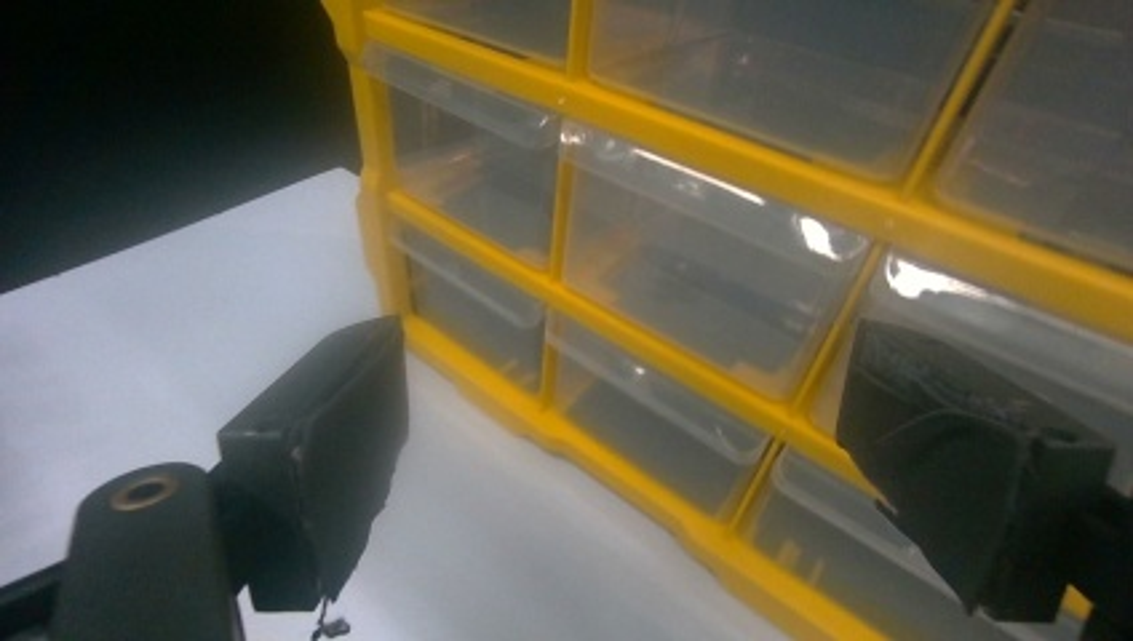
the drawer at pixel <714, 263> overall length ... 112 millimetres
